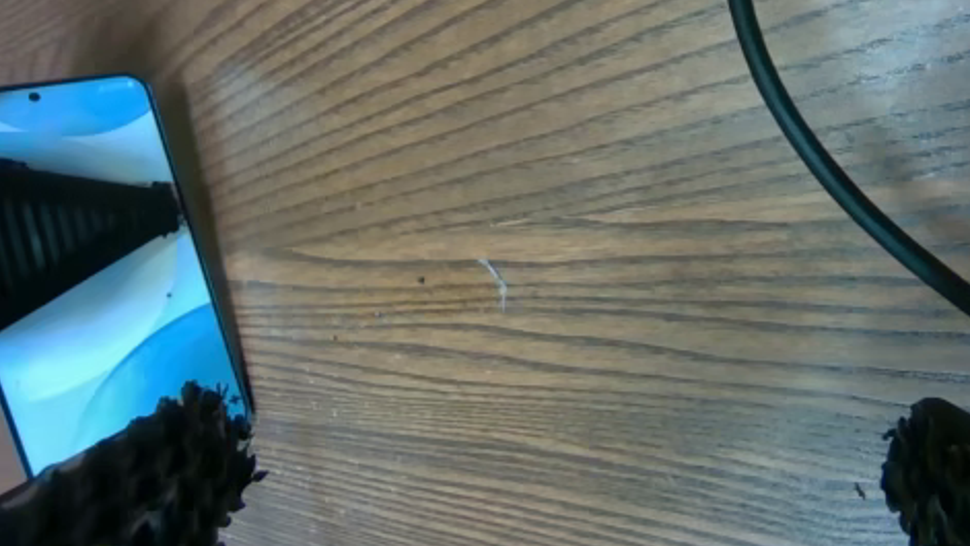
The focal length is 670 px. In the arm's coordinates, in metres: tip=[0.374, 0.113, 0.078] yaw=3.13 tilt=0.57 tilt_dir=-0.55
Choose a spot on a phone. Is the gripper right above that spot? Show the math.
Phone: at (128, 336)
Where the gripper would land: (748, 282)
Error right in the picture ≈ -0.233 m
Error up in the picture ≈ -0.051 m
Picture right, in the arm's axes = (cos(yaw), sin(yaw)) = (cos(3.13), sin(3.13)) = (-1.000, 0.012)
Picture up, in the arm's axes = (-sin(yaw), cos(yaw)) = (-0.012, -1.000)
Move = error right × picture right + error up × picture up = -0.233 × (-1.000, 0.012) + (-0.051) × (-0.012, -1.000) = (0.234, 0.048) m
Target = tip + move = (0.374, 0.113) + (0.234, 0.048) = (0.608, 0.161) m
Length of the move = √(0.234² + 0.048²) = 0.239 m
Lined up (within 0.02 m)? 0.239 ≥ 0.02, so no
